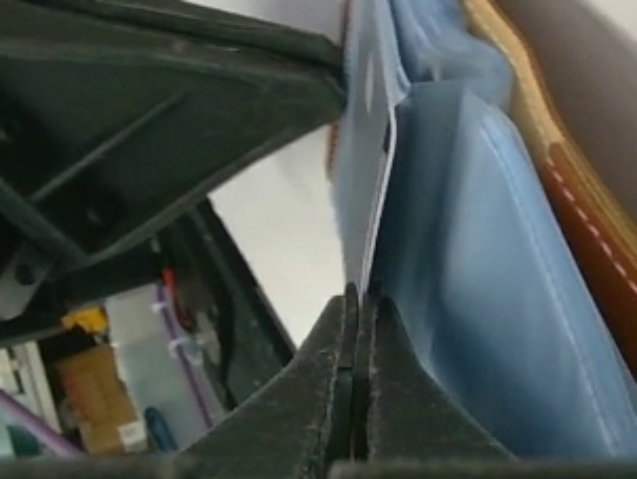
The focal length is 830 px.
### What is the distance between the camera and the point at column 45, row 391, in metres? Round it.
The depth is 2.45 meters.

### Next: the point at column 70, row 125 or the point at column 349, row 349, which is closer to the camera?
It's the point at column 349, row 349.

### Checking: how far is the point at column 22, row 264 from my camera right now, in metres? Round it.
About 0.22 meters.

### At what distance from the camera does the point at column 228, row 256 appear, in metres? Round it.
0.40 meters.

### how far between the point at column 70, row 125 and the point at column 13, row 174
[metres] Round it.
Estimated: 0.02 meters.

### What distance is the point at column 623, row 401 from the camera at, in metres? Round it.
Approximately 0.09 meters.

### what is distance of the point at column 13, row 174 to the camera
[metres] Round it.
Around 0.20 meters.

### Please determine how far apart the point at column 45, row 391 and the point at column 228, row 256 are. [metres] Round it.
Roughly 2.21 meters in a straight line.

